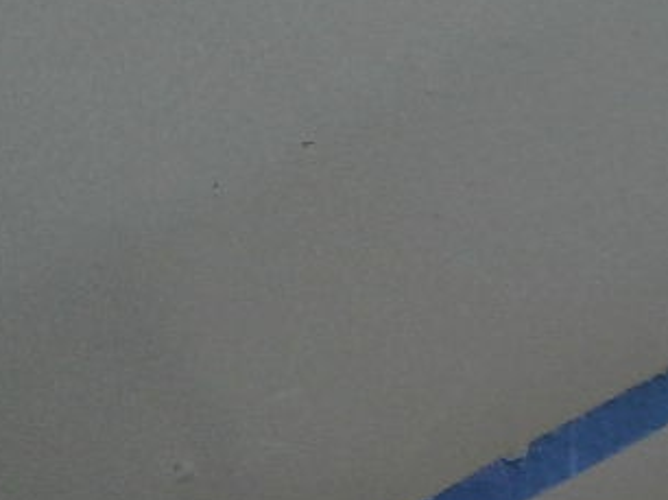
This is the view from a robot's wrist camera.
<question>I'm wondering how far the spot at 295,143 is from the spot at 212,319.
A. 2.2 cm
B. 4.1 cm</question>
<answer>B.</answer>
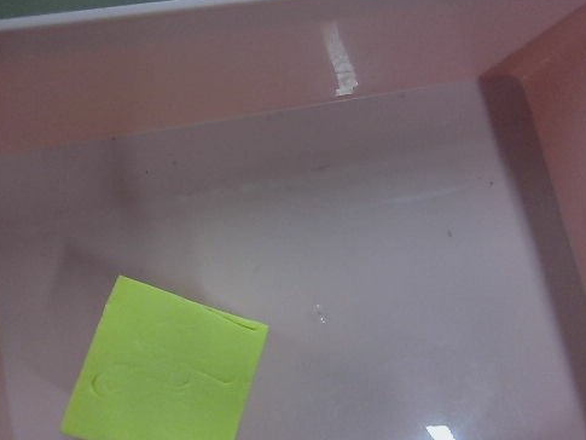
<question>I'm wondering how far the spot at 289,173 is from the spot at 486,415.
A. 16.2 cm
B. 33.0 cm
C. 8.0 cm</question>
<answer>A.</answer>
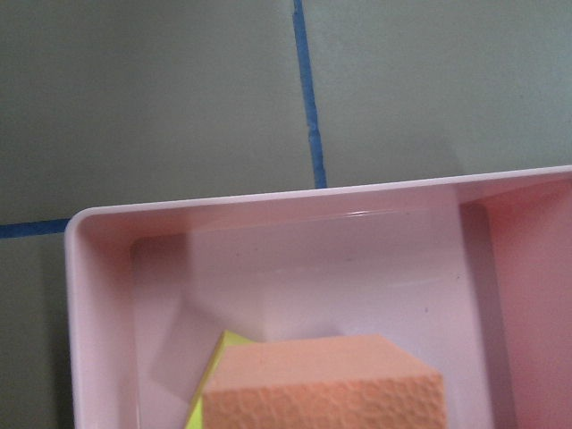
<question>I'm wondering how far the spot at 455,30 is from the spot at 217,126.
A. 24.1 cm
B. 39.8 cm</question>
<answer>A.</answer>
